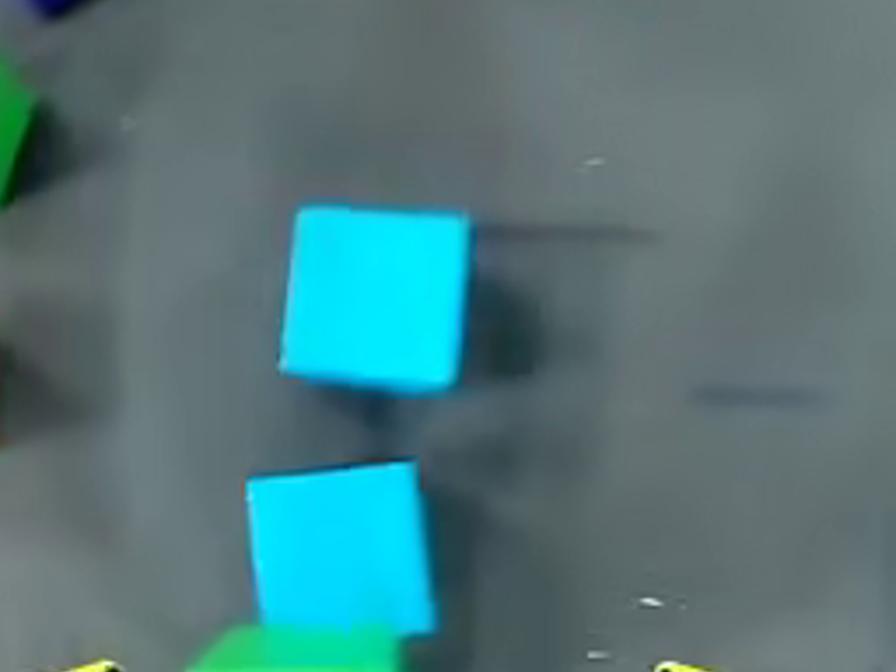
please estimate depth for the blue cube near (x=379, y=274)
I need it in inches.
5.0 in.
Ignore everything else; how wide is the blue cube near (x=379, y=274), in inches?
1.2 in.
